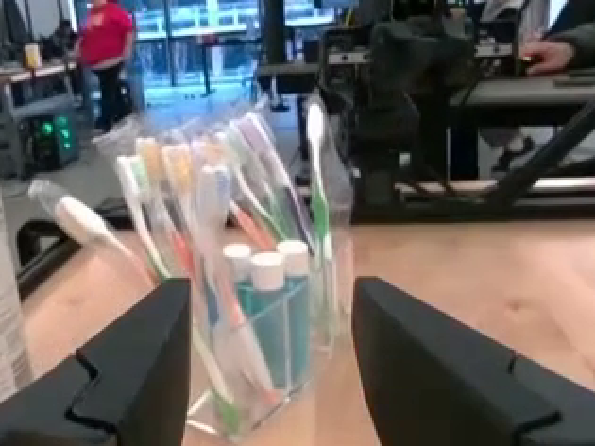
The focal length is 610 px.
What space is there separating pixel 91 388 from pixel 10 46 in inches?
218.26

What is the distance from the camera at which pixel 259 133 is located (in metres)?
0.47

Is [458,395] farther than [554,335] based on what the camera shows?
No

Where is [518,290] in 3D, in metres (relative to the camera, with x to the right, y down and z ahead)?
(0.193, 0.059, 0.577)

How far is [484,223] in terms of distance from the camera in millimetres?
746

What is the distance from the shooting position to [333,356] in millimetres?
479

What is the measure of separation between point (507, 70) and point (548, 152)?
0.533 ft

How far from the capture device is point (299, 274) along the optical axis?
425 millimetres

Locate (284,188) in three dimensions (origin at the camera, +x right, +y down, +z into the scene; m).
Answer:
(-0.012, -0.027, 0.478)

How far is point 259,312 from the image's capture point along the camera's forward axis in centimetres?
40.6

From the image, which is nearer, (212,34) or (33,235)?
(33,235)

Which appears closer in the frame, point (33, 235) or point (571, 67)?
point (33, 235)

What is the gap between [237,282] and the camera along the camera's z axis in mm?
407

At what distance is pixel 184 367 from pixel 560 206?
73.0 centimetres

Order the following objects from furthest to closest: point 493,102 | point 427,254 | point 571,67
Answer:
point 571,67, point 493,102, point 427,254

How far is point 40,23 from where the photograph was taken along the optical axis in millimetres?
5175

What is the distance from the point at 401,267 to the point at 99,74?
5.13m

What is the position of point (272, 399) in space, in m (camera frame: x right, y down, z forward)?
(-0.018, 0.117, 0.413)

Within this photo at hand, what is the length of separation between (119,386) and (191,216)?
0.33 m

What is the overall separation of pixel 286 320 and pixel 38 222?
1.412ft

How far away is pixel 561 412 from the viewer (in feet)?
0.22

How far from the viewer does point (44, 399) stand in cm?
6.1

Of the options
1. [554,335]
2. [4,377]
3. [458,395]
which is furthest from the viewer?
[554,335]
